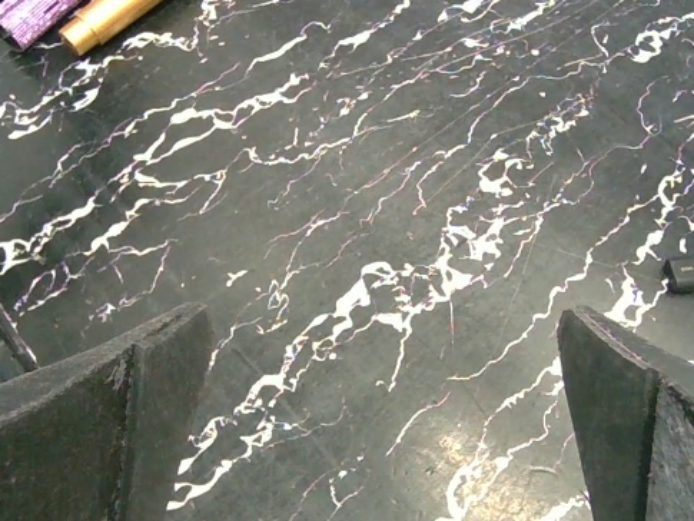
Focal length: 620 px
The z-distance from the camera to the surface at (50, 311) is 444 millimetres.
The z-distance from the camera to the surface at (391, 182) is 464 millimetres.
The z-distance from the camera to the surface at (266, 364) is 407 millimetres.
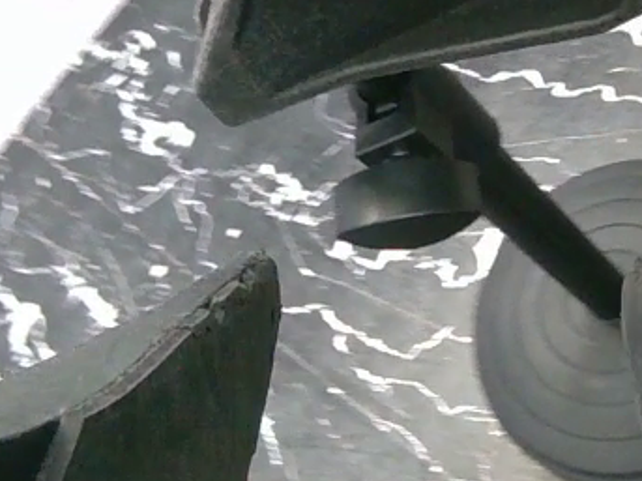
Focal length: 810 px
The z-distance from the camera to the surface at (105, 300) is 454 millimetres.
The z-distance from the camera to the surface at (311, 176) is 404 millimetres.
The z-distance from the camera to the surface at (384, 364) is 322 millimetres.
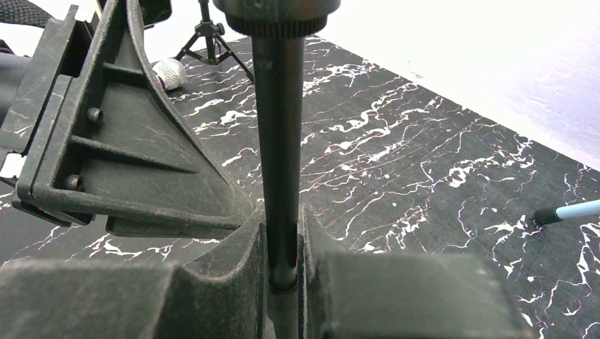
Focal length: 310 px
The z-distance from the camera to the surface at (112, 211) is 115 millimetres.
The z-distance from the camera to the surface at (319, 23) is 63 millimetres.
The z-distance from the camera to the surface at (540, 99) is 475 millimetres.
